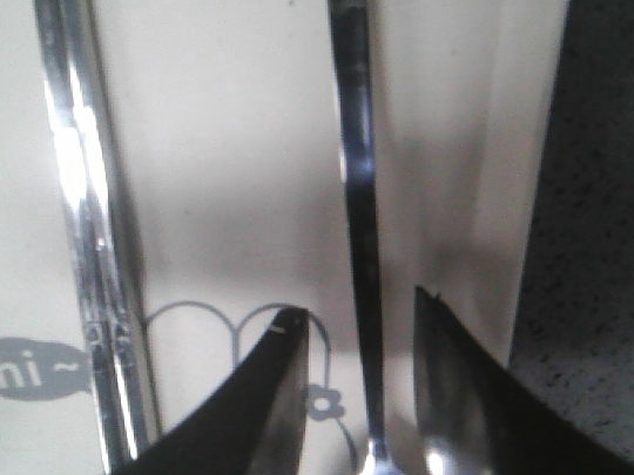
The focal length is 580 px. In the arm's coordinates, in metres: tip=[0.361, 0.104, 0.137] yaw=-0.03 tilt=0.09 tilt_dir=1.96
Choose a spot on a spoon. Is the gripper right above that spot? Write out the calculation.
Spoon: at (363, 252)
Spot straight below the gripper: (369, 301)
Offset right in the image ≈ -0.001 m
Offset up in the image ≈ 0.013 m
Image right, in the arm's axes = (cos(yaw), sin(yaw)) = (cos(-0.03), sin(-0.03)) = (1.000, -0.030)
Image up, in the arm's axes = (-sin(yaw), cos(yaw)) = (0.030, 1.000)
Move = offset right * image right + offset up * image up = -0.001 * (1.000, -0.030) + 0.013 * (0.030, 1.000) = (-0.001, 0.013) m
Target = tip + move = (0.361, 0.104) + (-0.001, 0.013) = (0.360, 0.117) m
Distance to move = sqrt((-0.001)^2 + 0.013^2) = 0.013 m
Lined up (within 0.02 m)? 0.013 < 0.02, so yes
